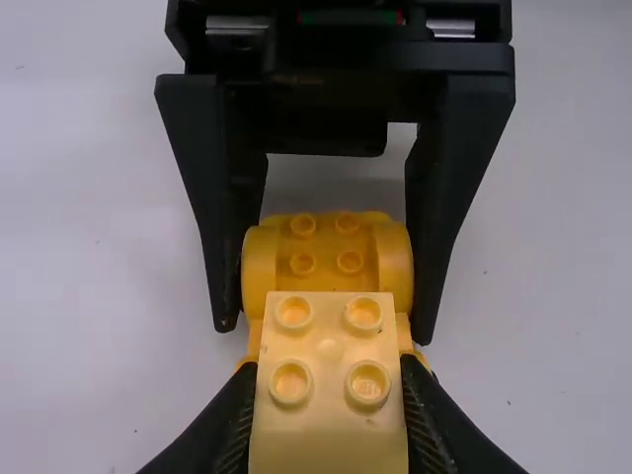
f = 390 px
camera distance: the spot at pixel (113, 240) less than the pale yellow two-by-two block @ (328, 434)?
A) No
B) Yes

A)

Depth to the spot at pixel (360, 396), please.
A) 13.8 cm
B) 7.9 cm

B)

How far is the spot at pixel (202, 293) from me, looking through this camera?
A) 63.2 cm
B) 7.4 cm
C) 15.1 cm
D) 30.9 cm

C)

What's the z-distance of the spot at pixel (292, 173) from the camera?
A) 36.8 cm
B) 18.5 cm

B)

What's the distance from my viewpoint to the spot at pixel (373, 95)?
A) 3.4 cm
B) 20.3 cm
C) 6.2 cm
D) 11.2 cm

D)

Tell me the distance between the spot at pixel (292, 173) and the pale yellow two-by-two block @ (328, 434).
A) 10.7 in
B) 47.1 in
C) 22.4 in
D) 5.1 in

D)

